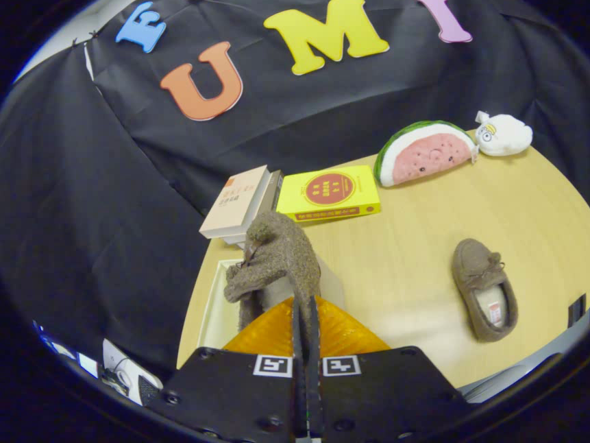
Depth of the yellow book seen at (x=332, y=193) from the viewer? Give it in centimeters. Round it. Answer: 57 cm
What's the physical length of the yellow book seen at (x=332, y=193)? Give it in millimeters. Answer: 264 mm
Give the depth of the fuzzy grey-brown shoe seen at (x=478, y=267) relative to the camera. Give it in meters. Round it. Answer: 0.27 m
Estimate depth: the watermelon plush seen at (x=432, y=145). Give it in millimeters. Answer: 490 mm
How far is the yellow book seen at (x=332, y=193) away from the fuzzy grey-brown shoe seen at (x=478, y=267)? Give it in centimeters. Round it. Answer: 40 cm
